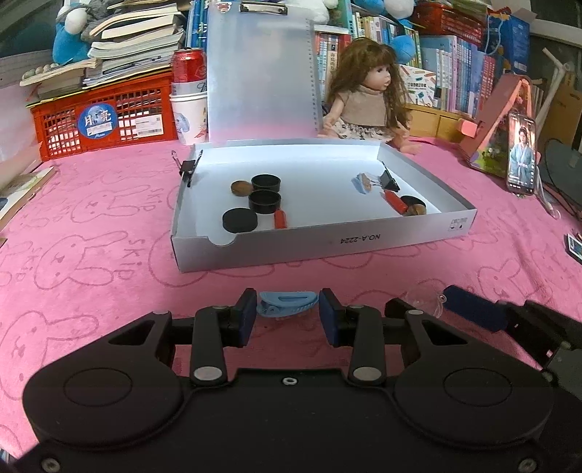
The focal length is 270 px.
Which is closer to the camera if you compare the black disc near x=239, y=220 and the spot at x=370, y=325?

The spot at x=370, y=325 is nearer.

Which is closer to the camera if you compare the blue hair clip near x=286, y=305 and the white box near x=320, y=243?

The blue hair clip is nearer.

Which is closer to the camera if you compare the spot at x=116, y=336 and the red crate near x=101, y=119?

The spot at x=116, y=336 is nearer.

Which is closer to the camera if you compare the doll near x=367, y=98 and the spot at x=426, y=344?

The spot at x=426, y=344 is nearer.

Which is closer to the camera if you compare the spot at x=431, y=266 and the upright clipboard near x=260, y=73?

The spot at x=431, y=266 is nearer.

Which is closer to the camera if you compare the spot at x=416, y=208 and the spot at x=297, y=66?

The spot at x=416, y=208 is nearer.

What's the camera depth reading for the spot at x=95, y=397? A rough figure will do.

Roughly 4cm.

